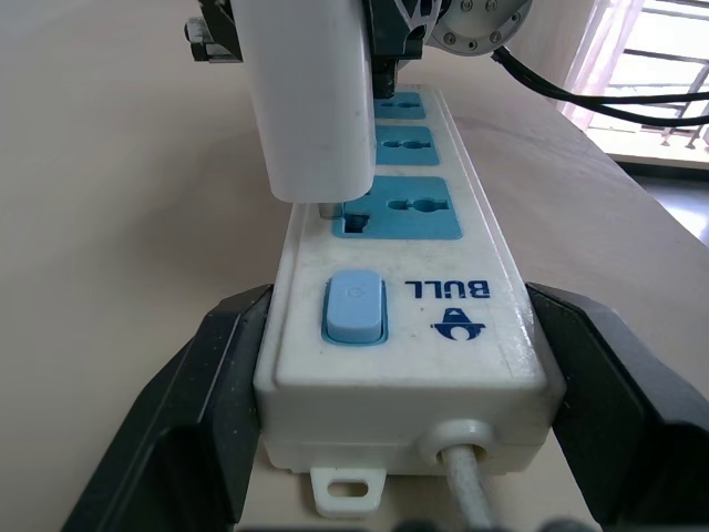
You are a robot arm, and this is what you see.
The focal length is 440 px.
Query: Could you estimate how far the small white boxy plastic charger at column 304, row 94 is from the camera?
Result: 7.8cm
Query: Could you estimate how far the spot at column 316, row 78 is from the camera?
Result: 7.6cm
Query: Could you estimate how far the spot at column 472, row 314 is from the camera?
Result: 9.0cm
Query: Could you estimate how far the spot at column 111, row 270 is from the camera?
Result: 14.1cm
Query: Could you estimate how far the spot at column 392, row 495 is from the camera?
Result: 9.9cm
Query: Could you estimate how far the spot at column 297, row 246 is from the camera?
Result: 11.0cm
